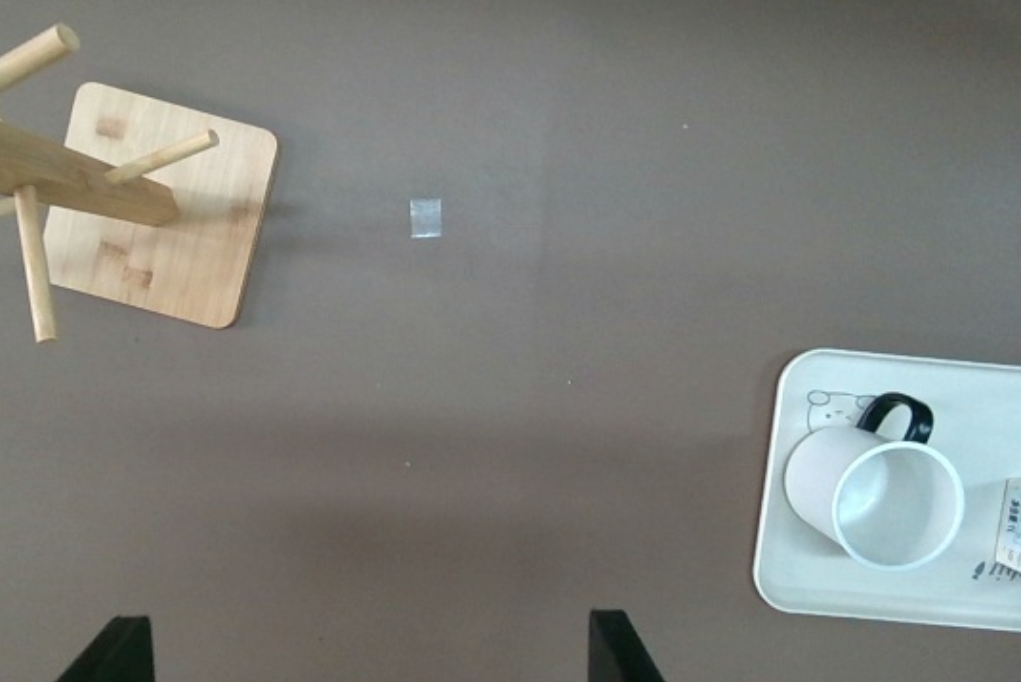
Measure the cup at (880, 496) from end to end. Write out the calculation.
True size ≈ 11.1 cm
Opposite edges: (845, 426), (915, 567)
Size in pixels = √((915 − 845)² + (567 − 426)²) = 157 px
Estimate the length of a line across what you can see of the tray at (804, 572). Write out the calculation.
True size ≈ 22.0 cm
Opposite edges: (888, 620), (910, 358)
Size in pixels = √((910 − 888)² + (620 − 358)²) = 263 px
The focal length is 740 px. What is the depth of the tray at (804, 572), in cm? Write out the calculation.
Distance = focal length × true size ÷ size in pixels = 740 × 22.0 ÷ 263 = 61.9 cm
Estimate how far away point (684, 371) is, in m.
0.596
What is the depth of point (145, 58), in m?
0.573
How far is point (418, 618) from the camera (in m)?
0.613
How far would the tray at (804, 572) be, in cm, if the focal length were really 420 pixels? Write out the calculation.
Distance = focal length × true size ÷ size in pixels = 420 × 22.0 ÷ 263 = 35.1 cm
